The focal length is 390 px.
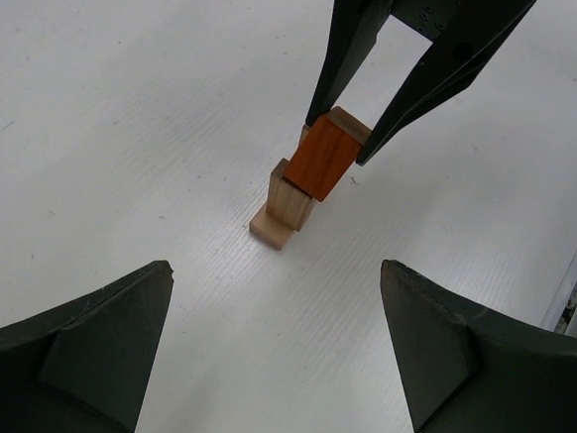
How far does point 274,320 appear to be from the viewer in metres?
0.272

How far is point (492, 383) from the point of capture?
0.068 metres

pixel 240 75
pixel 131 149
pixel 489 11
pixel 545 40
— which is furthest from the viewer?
pixel 545 40

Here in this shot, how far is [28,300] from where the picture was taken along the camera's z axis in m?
0.259

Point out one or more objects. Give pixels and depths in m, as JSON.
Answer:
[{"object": "small upright tan block", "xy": [290, 195], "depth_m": 0.240}, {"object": "orange block", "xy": [325, 161], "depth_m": 0.217}, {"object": "flat tan block", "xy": [273, 228], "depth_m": 0.283}]

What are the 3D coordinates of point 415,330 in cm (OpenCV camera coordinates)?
(3.6, 3.2, 10.8)

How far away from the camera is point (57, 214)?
283 mm

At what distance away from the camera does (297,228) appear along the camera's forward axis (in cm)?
28.1

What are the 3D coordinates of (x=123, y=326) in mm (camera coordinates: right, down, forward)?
(-47, 31, 108)

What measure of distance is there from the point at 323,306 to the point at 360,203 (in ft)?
0.292

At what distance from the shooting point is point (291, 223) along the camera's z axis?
276 millimetres

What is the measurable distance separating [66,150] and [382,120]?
0.807ft

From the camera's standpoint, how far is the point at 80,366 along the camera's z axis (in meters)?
0.086

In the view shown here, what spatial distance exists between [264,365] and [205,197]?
0.131 meters

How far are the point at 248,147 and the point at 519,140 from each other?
249 mm

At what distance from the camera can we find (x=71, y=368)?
3.24 inches

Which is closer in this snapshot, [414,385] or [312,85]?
[414,385]

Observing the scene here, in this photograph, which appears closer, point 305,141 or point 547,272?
point 305,141
